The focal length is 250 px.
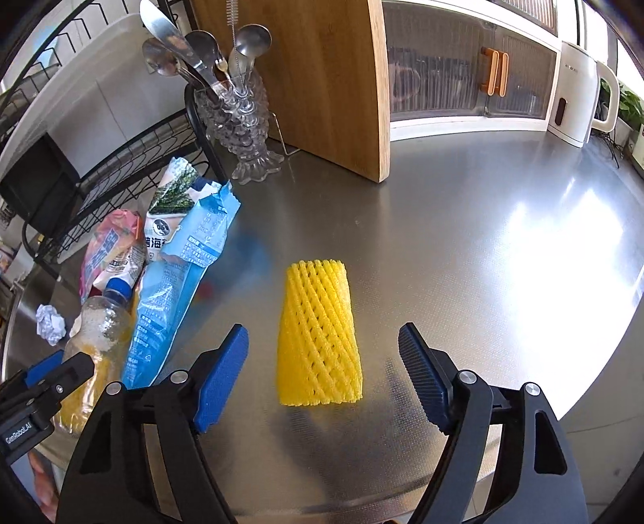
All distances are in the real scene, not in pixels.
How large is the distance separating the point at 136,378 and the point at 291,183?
0.239 meters

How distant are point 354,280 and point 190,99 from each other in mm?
235

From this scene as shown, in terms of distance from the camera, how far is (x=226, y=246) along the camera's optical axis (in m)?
0.218

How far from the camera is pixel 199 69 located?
15.1 centimetres

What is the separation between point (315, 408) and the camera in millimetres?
130

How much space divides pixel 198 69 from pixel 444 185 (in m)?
0.265

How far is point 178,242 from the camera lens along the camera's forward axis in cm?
16.4

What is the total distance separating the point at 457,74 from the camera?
21.2 cm

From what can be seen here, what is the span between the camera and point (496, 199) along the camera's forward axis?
7.99 inches

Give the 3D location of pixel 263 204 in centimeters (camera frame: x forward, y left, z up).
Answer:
(24.3, 6.0, 6.2)

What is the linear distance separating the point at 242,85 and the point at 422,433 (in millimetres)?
304

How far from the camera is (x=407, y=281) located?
17.0cm

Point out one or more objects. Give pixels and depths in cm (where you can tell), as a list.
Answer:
- wooden cutting board [330, 81]: 17.4 cm
- white kettle [580, 93]
- glass cutlery holder [238, 117]

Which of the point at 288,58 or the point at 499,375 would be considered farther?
the point at 288,58

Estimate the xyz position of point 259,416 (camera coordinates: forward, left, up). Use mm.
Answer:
(130, 39, -94)

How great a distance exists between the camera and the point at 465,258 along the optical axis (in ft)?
0.561

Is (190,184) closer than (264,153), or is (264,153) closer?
(190,184)

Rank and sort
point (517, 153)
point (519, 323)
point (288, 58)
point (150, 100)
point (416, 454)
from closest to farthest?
1. point (416, 454)
2. point (519, 323)
3. point (288, 58)
4. point (517, 153)
5. point (150, 100)
